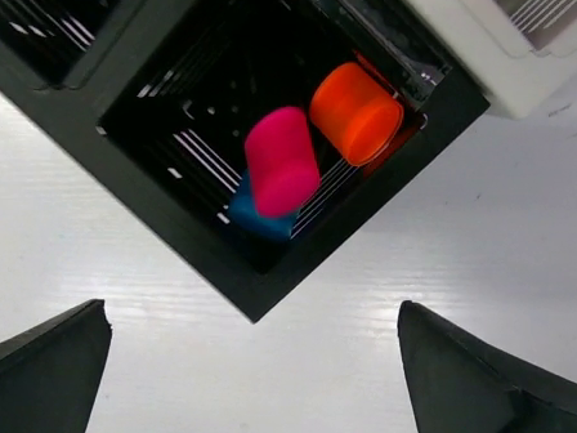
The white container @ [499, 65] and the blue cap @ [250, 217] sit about 94 mm from each other.
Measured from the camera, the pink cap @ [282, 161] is 169 mm away.
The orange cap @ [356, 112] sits 174 mm from the camera.
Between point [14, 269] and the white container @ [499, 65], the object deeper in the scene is point [14, 269].
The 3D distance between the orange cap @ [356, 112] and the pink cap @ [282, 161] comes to 30 mm.
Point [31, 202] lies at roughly 313 mm from the camera.
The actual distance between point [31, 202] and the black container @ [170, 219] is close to 188 mm.
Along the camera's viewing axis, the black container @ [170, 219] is 170 mm out.
